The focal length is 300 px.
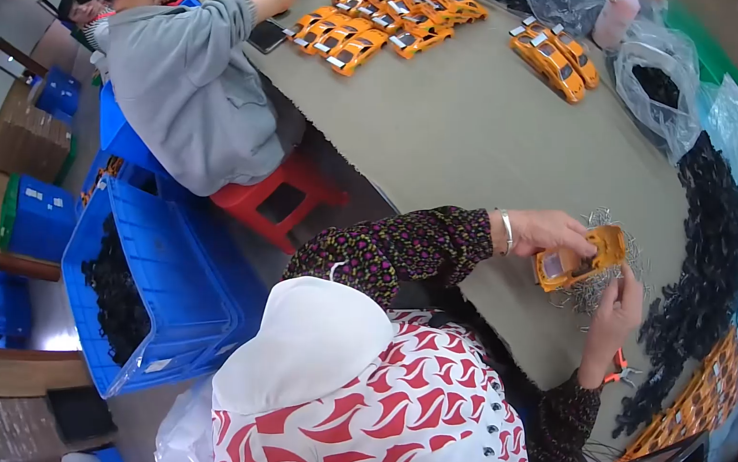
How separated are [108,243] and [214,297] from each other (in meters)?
0.49

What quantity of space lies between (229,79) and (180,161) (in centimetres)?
22.3

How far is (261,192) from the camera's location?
84.4 cm

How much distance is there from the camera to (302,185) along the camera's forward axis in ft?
3.37

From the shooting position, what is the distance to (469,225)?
31.9cm

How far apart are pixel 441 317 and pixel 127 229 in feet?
2.69

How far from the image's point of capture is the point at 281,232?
102.0 cm

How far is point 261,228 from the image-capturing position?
0.96m

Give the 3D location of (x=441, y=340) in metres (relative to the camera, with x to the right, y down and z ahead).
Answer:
(0.076, 0.115, 0.288)

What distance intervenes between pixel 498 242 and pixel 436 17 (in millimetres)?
411

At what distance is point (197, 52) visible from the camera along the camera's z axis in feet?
1.26

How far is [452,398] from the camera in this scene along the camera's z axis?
221mm

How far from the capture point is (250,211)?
0.87m

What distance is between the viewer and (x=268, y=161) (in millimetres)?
665

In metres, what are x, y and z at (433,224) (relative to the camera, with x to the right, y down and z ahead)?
(0.074, -0.008, 0.334)

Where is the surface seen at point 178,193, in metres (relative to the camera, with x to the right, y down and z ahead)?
(-0.820, -0.155, 1.078)

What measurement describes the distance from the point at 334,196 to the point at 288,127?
1.591 ft
